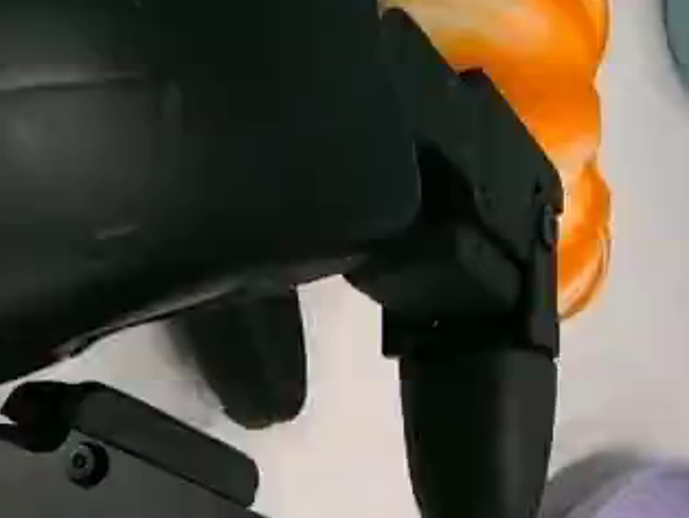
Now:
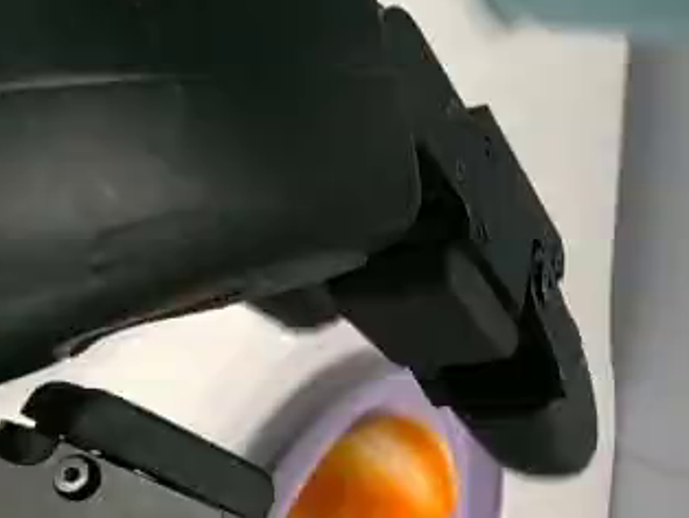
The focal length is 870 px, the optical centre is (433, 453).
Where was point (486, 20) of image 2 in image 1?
[683, 101]
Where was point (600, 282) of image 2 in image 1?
out of view
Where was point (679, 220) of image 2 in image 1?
out of view
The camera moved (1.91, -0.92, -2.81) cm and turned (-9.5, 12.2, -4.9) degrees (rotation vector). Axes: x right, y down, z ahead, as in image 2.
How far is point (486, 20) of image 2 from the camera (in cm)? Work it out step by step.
Same point in image 1: (683, 101)
Lens distortion: small
With the camera's turn undone = (683, 101) rotated by (9.5, -12.2, 4.9) degrees = (540, -44)
Disparity in y = -44 − 20 = -64 px
Pixels from centre = -44 − 453 = -497 px
Depth = (focal length × move down − pixels from centre × move ahead) ÷ disparity = (870 × (-0.92) − (-497) × (-2.81)) ÷ (-64) = (-800.4 − 1396.57) ÷ (-64) = -2196.97 ÷ (-64) = 34.3 cm
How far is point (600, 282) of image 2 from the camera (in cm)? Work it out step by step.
Same point in image 1: out of view, so can't triangulate
Depth ≈ 53.8 cm
